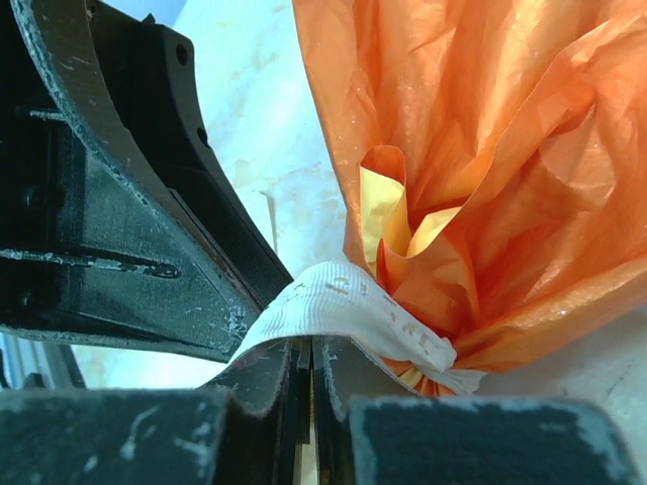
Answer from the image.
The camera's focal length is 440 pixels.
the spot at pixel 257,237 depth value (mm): 152
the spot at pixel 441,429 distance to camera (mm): 31
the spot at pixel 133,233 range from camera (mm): 123
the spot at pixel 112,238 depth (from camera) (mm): 125
